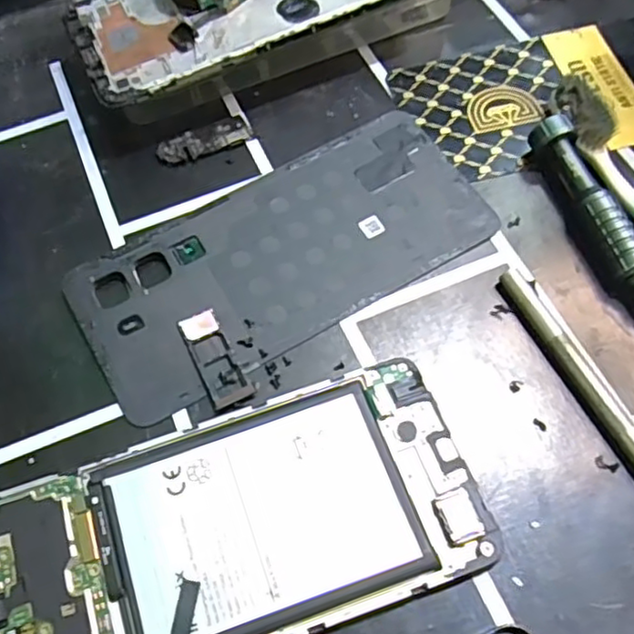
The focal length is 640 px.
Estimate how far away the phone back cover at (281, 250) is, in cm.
25.7
